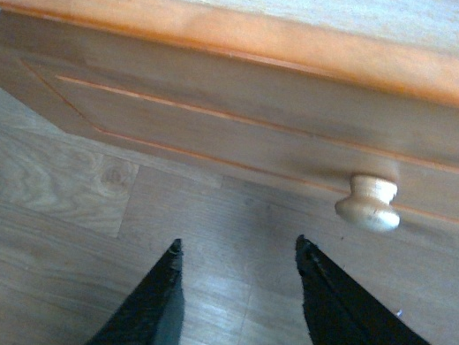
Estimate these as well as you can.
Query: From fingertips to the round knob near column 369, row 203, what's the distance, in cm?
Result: Something like 7.2 cm.
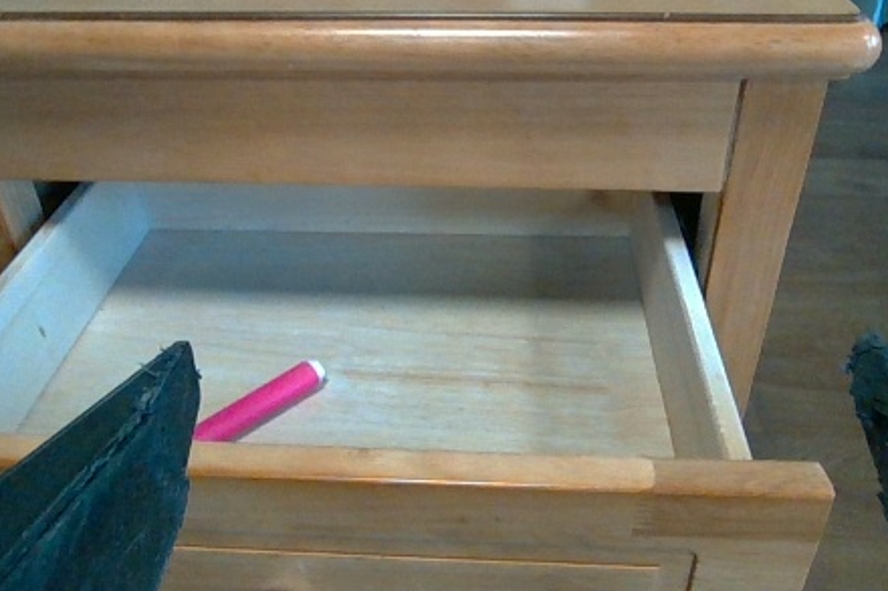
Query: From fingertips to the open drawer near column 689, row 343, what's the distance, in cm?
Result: Something like 29.5 cm.
